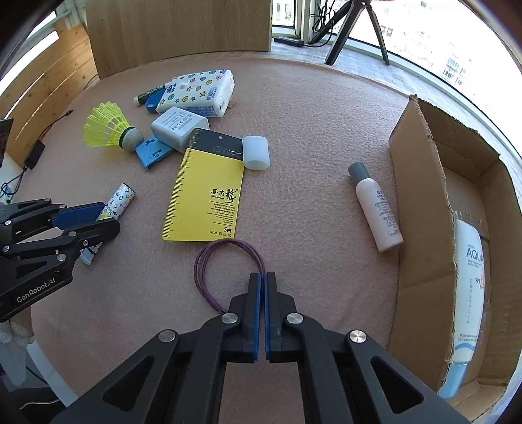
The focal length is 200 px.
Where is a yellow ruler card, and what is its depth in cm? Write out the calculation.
Position in the image: (206, 192)
Opposite edges: (174, 183), (240, 196)
Apparent size = √((240 − 174)² + (196 − 183)²) = 67 px
Physical size ≈ 5.0 cm
Distance = focal length × physical size ÷ apparent size = 200 × 5.0 ÷ 67 = 14.9 cm
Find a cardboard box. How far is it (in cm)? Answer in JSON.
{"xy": [421, 196], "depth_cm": 10.3}
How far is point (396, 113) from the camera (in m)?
0.19
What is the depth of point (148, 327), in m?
0.12
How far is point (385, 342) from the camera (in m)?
0.10
